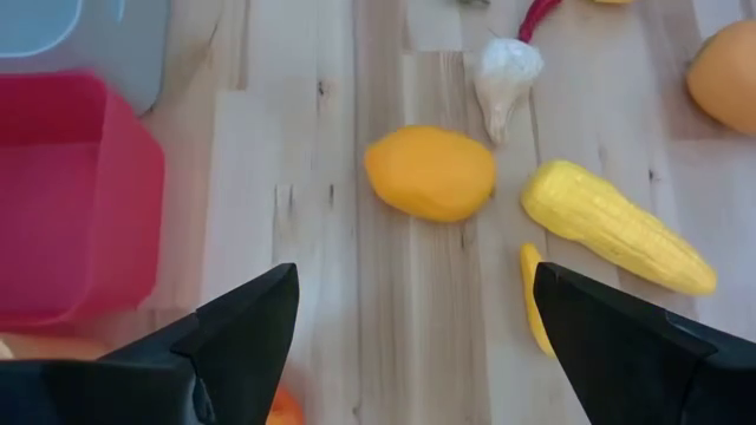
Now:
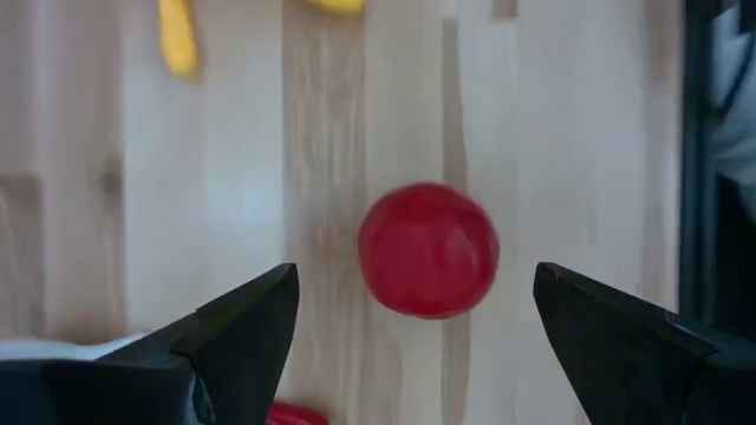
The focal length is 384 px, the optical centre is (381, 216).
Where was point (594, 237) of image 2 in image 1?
out of view
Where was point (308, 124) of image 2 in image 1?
hidden
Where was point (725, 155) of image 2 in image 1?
out of view
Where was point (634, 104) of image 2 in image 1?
out of view
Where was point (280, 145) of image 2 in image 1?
hidden
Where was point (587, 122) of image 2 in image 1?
out of view
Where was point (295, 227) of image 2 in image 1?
out of view
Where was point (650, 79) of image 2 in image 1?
out of view
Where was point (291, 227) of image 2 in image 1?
out of view
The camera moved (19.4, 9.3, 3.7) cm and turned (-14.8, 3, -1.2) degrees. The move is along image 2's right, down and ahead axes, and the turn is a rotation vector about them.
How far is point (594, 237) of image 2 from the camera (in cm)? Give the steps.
In image 1: out of view, so can't triangulate
Depth ≈ 22.6 cm
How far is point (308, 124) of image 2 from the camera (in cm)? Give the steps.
In image 1: hidden, so can't triangulate
Depth ≈ 21.5 cm
